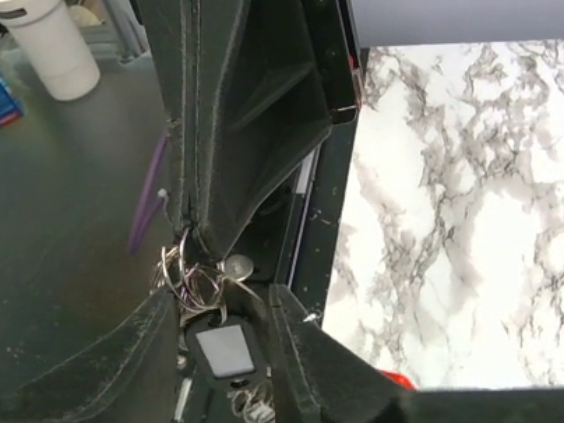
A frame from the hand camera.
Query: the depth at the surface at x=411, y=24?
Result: 69.7 cm.
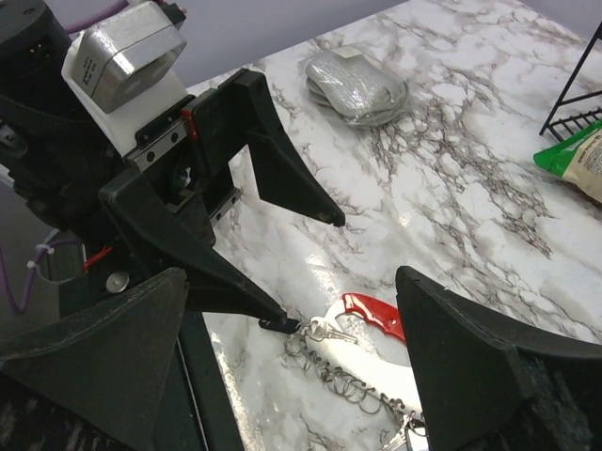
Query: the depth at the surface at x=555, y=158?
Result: 41.2 cm.
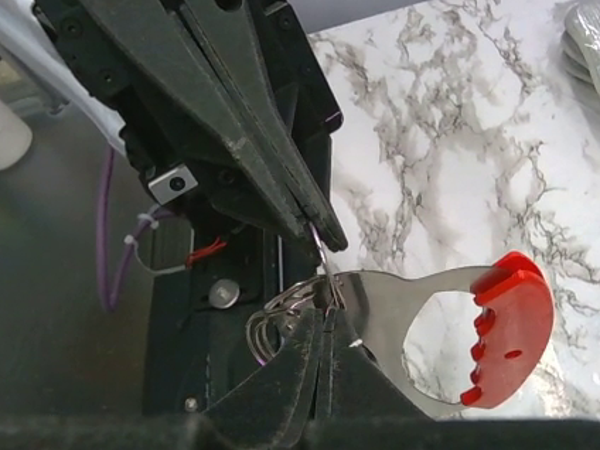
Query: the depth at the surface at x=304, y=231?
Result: 14.7 cm.
